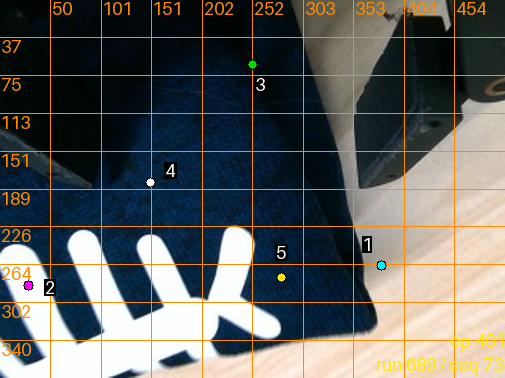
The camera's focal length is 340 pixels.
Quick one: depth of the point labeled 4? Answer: 0.095 m
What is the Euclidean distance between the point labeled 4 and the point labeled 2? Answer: 0.052 m
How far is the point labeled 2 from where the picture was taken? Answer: 0.105 m
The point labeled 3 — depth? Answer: 0.085 m
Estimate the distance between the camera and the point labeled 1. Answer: 0.131 m
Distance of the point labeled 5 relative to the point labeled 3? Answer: 0.059 m
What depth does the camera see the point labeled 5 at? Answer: 0.097 m
